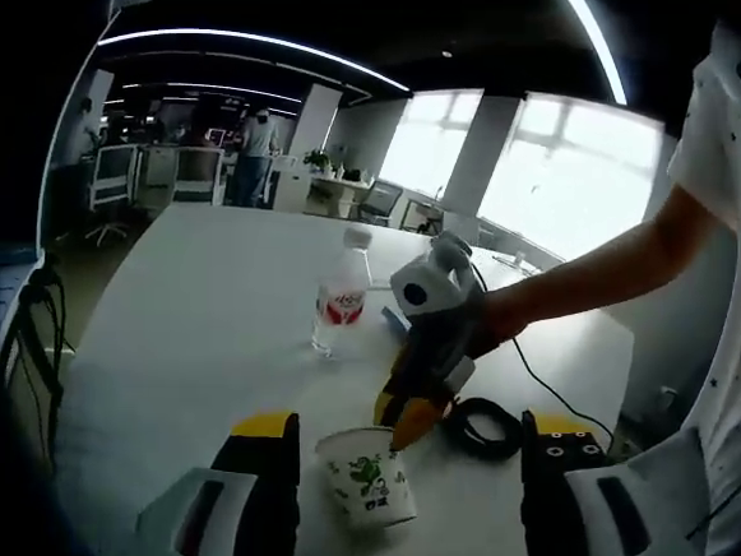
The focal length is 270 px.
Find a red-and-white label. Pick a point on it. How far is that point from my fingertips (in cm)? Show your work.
Where the fingertips would meet: at (405, 401), depth ≈ 12.4 cm
Red-and-white label: at (342, 309), depth ≈ 30.5 cm
Ahead = object depth - fingertip depth = 30.5 - 12.4 = 18.1 cm
Right of the fingertips ≈ -7.7 cm
Down from the fingertips ≈ -3.7 cm
Total distance = √(ahead² + right² + down²) = √(18.1² + (-7.7)² + (-3.7)²) = 20.0 cm
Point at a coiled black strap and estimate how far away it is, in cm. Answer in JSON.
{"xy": [461, 432], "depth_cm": 29.1}
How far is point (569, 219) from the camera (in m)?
2.19
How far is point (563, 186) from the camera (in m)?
2.20
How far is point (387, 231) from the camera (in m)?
1.17
